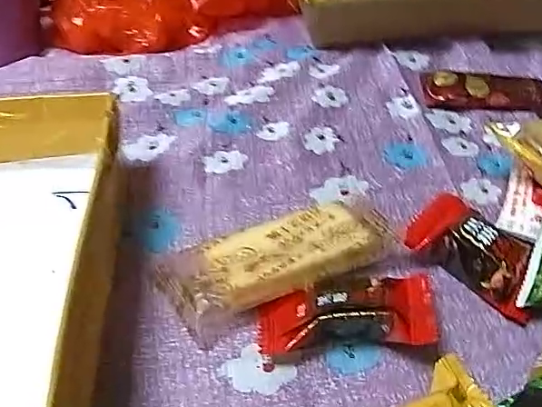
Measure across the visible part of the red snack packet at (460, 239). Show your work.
Real size ≈ 5.1 cm
Endpoints: (420, 212), (521, 282)
Size in the image = √((521 - 420)² + (282 - 212)²) = 123 px
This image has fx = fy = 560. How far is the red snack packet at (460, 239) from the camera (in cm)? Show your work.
Distance = focal length × real size / size in the image = 560 × 5.1 / 123 = 23.2 cm
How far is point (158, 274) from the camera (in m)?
0.22
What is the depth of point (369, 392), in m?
0.19
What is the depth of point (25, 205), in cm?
23.8
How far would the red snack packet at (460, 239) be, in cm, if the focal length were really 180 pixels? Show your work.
Distance = focal length × real size / size in the image = 180 × 5.1 / 123 = 7.5 cm
